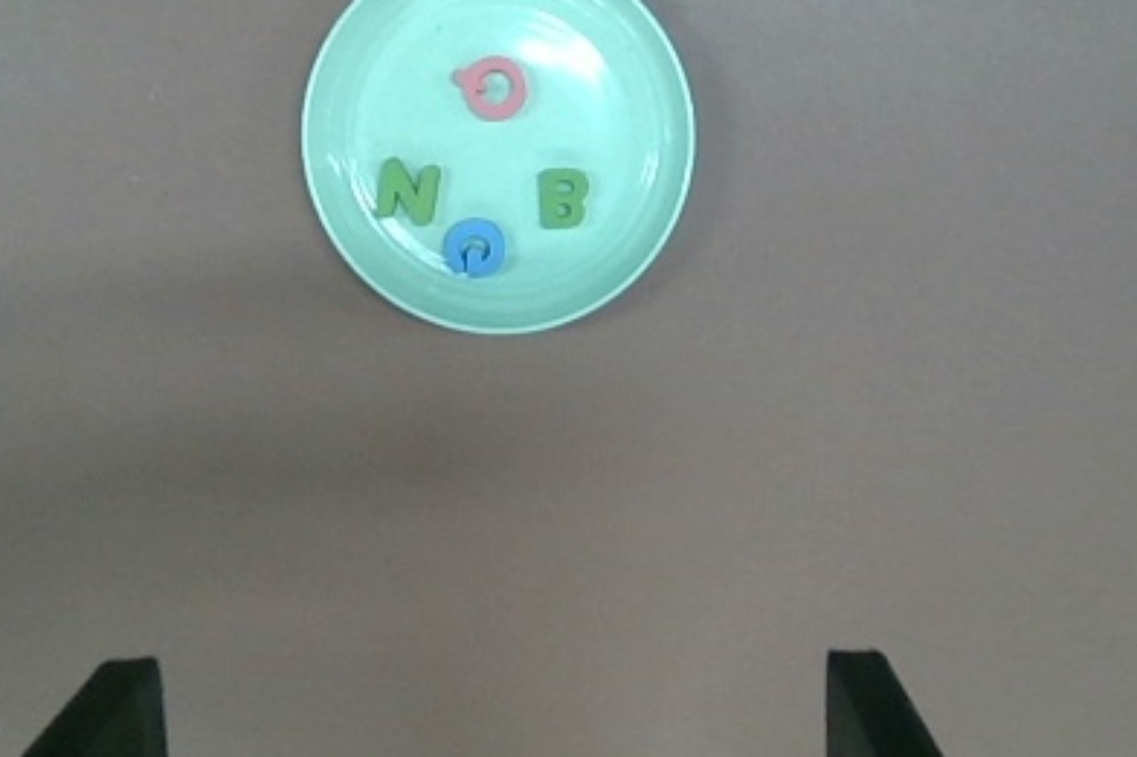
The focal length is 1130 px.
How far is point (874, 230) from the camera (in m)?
0.593
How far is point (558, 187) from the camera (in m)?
0.589
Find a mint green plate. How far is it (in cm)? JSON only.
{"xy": [625, 91], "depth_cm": 57.9}
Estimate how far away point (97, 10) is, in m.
0.586
